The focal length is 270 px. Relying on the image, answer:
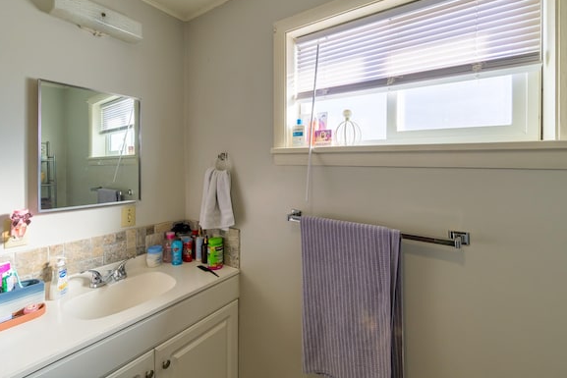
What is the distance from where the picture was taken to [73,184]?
50.0 inches

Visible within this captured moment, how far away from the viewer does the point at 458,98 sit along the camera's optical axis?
1.05 meters

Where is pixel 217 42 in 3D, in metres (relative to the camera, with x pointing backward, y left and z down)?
(-1.58, 0.39, -0.87)

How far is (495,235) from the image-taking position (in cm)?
90

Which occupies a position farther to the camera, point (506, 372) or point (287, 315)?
point (287, 315)

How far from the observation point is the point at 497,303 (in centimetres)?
91

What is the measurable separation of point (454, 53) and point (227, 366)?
1.83m

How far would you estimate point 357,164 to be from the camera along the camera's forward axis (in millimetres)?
1130

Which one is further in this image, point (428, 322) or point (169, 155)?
point (169, 155)

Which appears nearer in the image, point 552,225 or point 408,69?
point 552,225

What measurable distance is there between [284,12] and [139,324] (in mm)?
1544

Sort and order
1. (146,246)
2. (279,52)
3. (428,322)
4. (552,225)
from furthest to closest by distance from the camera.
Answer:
(146,246), (279,52), (428,322), (552,225)

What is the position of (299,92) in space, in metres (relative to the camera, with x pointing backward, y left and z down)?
(-1.37, -0.08, -0.49)

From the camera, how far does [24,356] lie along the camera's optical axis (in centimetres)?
80

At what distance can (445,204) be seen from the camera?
0.97m

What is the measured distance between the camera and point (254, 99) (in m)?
1.44

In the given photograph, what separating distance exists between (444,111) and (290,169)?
27.0 inches

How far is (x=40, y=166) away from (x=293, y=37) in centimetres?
132

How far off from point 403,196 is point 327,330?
65 centimetres

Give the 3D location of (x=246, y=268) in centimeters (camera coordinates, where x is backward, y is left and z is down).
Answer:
(-151, 21, 45)

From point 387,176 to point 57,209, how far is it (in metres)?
1.48

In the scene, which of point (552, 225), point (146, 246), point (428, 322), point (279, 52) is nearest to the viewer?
point (552, 225)

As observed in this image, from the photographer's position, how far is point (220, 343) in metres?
1.42
